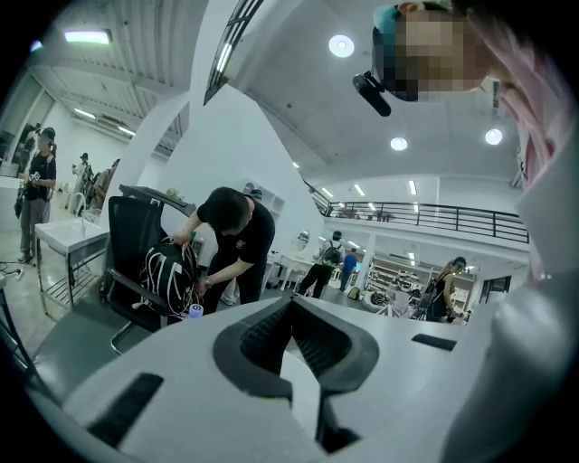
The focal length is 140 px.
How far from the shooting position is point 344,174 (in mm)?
6309

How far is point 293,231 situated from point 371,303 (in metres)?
2.99

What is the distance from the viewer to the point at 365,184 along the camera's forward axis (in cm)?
578.6

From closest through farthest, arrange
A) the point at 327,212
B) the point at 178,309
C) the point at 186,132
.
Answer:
the point at 178,309
the point at 186,132
the point at 327,212

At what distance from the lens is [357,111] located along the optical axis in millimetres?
3428

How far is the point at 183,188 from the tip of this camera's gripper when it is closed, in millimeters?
2572

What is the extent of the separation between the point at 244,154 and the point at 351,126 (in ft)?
14.15

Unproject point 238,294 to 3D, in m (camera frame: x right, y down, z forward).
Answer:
(-0.728, 0.924, 1.771)

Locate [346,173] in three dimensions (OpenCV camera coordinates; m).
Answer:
(2.816, -2.828, 6.204)

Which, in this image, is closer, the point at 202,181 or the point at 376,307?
the point at 202,181

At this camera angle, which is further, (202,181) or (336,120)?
(336,120)

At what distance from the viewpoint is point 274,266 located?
270.9 cm

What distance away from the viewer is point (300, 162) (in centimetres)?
682.5

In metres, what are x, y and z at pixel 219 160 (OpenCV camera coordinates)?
(-1.240, -1.232, 2.107)

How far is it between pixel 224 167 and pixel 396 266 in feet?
20.32

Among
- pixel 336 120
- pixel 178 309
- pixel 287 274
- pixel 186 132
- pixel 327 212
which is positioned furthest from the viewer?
pixel 327 212

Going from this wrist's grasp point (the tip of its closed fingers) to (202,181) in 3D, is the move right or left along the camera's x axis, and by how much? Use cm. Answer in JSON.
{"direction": "left", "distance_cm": 148.5}

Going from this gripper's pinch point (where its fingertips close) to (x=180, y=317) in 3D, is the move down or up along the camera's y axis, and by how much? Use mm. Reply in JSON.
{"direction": "down", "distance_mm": 404}

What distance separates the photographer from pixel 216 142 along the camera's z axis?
79.52 inches

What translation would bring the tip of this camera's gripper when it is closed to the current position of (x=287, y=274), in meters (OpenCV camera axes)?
(-0.056, 0.933, 2.802)

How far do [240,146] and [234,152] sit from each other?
0.529ft

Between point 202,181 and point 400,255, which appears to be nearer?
point 202,181

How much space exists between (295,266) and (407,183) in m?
5.99

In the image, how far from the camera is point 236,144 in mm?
2223

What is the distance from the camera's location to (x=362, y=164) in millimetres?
5357

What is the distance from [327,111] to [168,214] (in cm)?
566.1

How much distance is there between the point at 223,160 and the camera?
7.052 feet
